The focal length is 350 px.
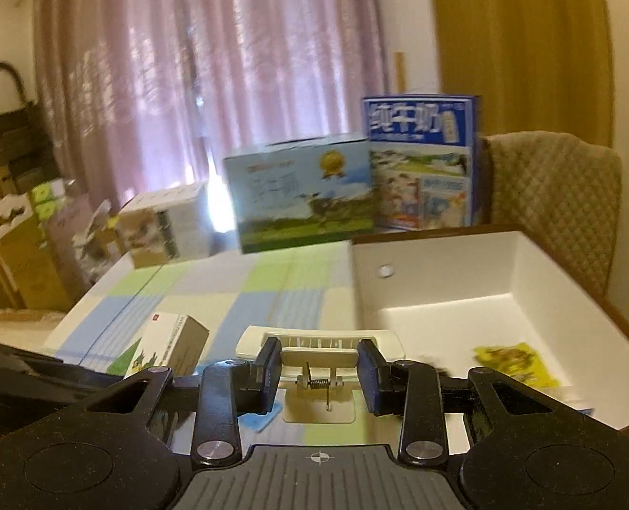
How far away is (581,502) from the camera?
3.4 cm

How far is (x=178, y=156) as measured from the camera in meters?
1.56

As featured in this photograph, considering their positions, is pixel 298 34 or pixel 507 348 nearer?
pixel 507 348

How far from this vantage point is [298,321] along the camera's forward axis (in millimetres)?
491

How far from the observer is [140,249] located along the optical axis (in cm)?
67.9

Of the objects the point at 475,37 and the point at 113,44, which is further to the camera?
the point at 113,44

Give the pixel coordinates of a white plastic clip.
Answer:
(319, 352)

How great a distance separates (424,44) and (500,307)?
0.62m

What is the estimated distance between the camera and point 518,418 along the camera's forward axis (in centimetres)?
5.9

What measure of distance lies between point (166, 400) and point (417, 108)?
0.63 m

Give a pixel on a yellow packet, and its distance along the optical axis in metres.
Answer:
(513, 364), 0.331 metres

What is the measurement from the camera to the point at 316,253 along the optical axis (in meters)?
0.67

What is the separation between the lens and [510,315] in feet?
1.41

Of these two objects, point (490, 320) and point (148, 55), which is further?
point (148, 55)

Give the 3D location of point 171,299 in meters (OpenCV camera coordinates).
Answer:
(-0.245, 0.076, 0.575)

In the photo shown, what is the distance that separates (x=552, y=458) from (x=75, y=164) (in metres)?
2.12

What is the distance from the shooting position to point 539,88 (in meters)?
0.62

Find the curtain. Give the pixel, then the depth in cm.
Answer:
(117, 75), 137.4 cm

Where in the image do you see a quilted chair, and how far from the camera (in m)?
[554, 200], 0.673 m

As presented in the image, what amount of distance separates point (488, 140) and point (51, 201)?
1579mm

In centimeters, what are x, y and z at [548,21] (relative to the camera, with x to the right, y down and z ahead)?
(52.6, -53.5, 54.6)
